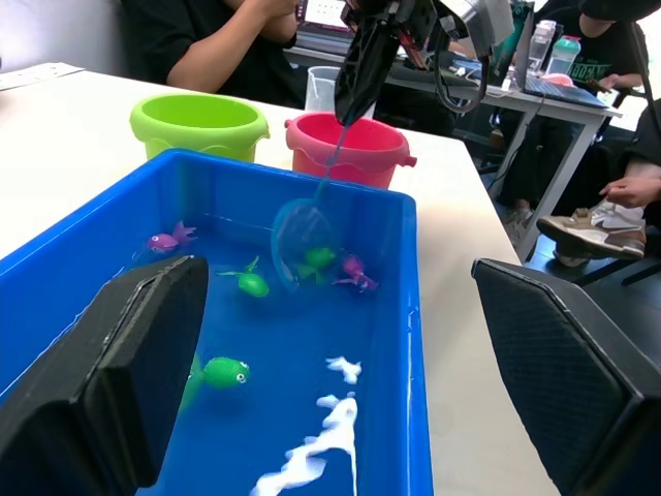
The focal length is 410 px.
The camera is separated from point column 581, row 102 by 1151 millimeters.
The depth of point column 147, row 411 is 60 millimeters.
The estimated depth of point column 67, row 92 from the camera is 608 millimeters.
Measured from the camera, the farther of point column 292, row 27 and point column 414, row 410 is point column 292, row 27.
